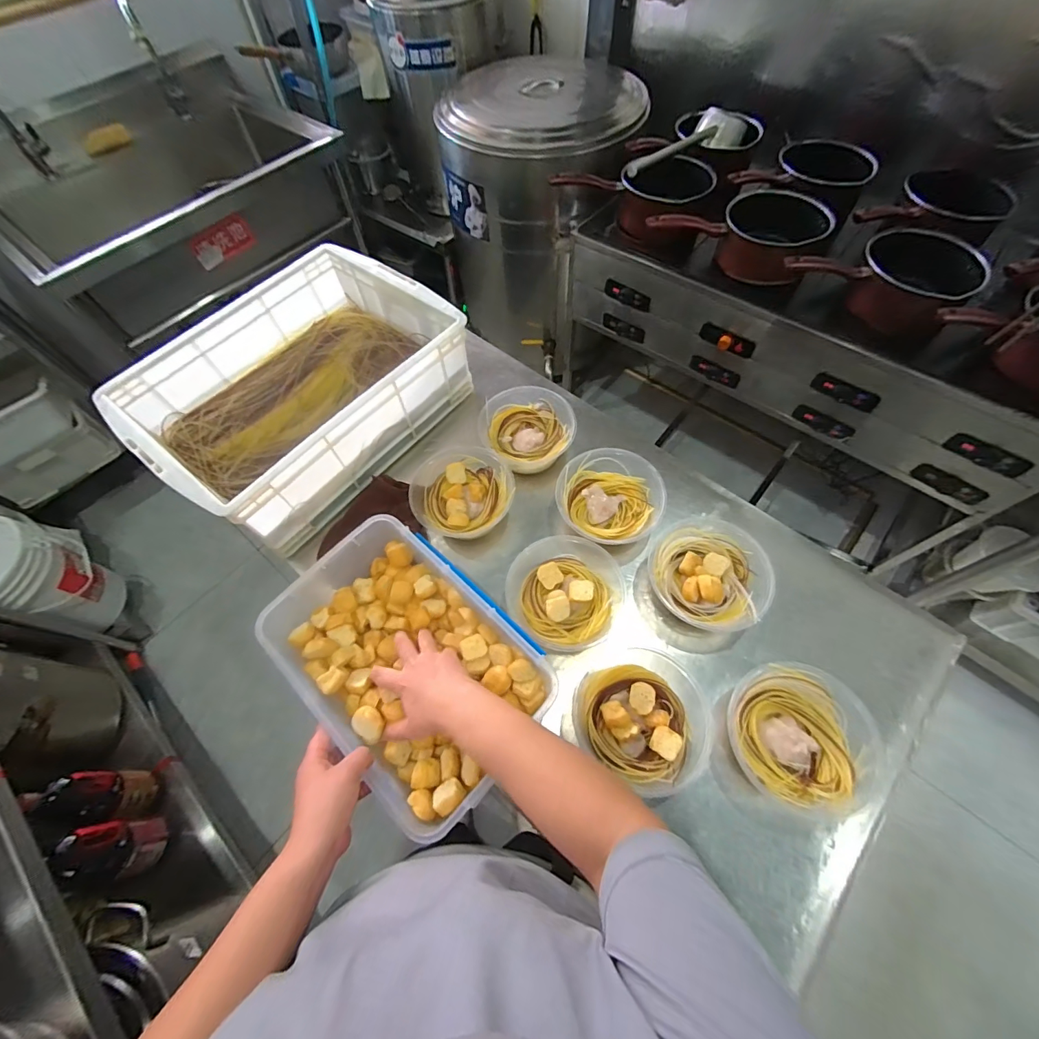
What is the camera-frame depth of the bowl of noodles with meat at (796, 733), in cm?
55.1
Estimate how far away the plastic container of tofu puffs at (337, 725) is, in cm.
58.4
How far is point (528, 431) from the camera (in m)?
0.762
